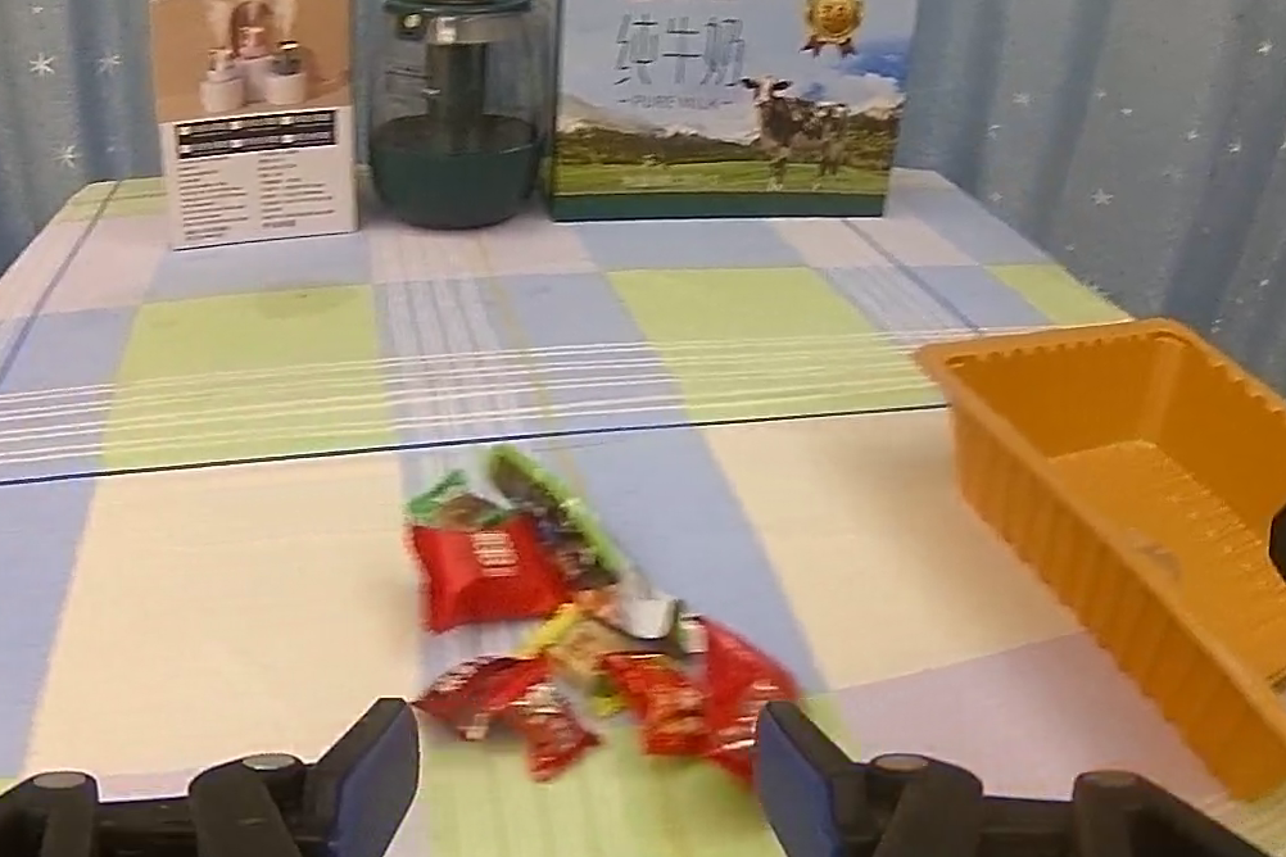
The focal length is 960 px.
Query: How wide does the hand have to open to take the red snack packet near column 483, row 574? Use inches. Format: JSON
Result: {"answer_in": 1.4}
Query: At what distance from the camera does the red snack packet near column 483, row 574 appear? Use inches. Format: JSON
Result: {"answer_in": 13.6}
Query: Give the depth of the orange tray near column 1131, row 458 relative to the camera. Use inches. Format: JSON
Result: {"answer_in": 19.0}
Query: Estimate how far from the lens the white box near column 247, row 41 is. Use inches. Format: JSON
Result: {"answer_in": 21.6}
